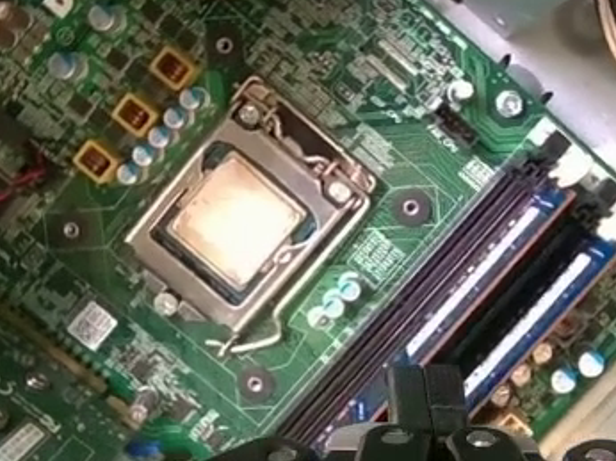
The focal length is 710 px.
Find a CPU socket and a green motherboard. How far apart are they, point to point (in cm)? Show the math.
CPU socket: pixel (269, 194), depth: about 21.3 cm
Green motherboard: pixel (194, 132), depth: about 21.3 cm
Gap across the image: about 3.0 cm
Depth gap = 21.3 - 21.3 = 0.0 cm
Straight-line distance = sqrt(gap across the image^2 + depth gap^2) = sqrt(3.0^2 + 0.0^2) = 3.0 cm
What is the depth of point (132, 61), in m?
0.213
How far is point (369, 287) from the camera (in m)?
0.220
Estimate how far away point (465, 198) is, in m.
0.217
